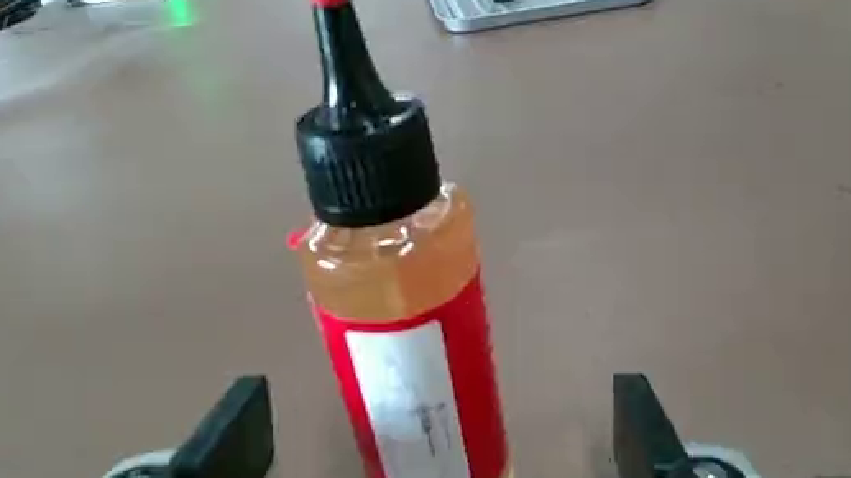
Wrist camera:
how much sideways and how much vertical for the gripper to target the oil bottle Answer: left: 0.6 centimetres, up: 4.6 centimetres
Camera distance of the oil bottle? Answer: 10.2 centimetres
